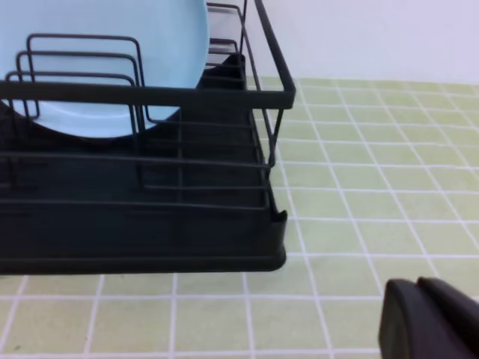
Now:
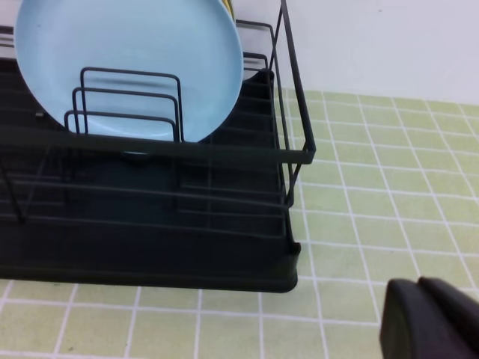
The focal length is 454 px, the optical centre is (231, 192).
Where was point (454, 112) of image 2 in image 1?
[435, 91]
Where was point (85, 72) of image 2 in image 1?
[33, 43]
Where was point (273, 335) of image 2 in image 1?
[263, 316]
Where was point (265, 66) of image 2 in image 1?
[235, 51]
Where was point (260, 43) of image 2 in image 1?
[228, 28]
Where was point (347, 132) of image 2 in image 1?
[327, 112]
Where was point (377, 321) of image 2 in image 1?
[380, 295]
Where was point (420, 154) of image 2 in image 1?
[405, 129]
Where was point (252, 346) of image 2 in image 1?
[239, 330]
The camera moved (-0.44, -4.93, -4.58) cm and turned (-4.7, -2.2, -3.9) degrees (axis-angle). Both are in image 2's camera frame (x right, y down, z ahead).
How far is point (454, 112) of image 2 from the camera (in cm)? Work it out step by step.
In image 1: (435, 91)
Lens distortion: small
Without the rotation = (435, 91) rotated by (4.7, 2.2, 3.9) degrees = (469, 64)
Parallax in y = 64 - 112 = -48 px
Pixels from centre = 64 - 192 = -128 px
Depth = (focal length × move down - pixels from centre × move ahead) / parallax = (454 × (-4.93) - (-128) × (-4.58)) / (-48) = (-2238.22 - 586.24) / (-48) = -2824.46 / (-48) = 58.8 cm
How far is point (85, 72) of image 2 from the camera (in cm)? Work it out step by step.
In image 1: (33, 43)
Lens distortion: small
Without the rotation = (33, 43) rotated by (4.7, 2.2, 3.9) degrees = (59, -10)
Parallax in y = -10 - 72 = -82 px
Pixels from centre = -10 - 192 = -202 px
Depth = (focal length × move down - pixels from centre × move ahead) / parallax = (454 × (-4.93) - (-202) × (-4.58)) / (-82) = (-2238.22 - 925.16) / (-82) = -3163.38 / (-82) = 38.6 cm
